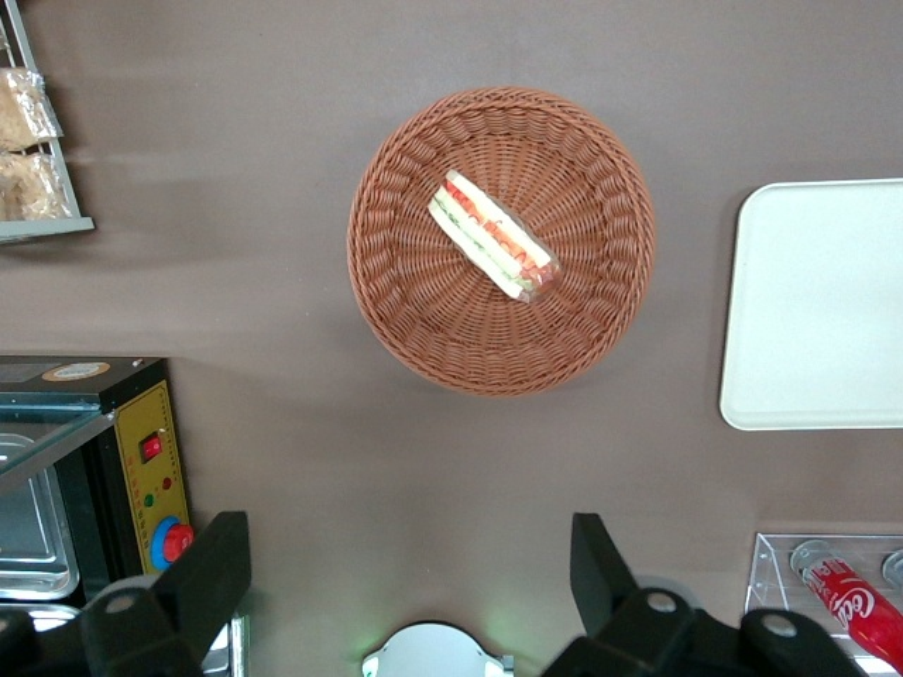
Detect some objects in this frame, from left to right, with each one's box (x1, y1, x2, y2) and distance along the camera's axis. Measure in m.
- packaged bread: [0, 154, 72, 220], 0.552 m
- black toaster oven: [0, 355, 193, 608], 0.528 m
- brown wicker basket: [349, 87, 655, 396], 0.537 m
- packaged bread: [429, 169, 562, 302], 0.485 m
- white tray: [721, 179, 903, 430], 0.582 m
- red cola bottle: [790, 540, 903, 674], 0.533 m

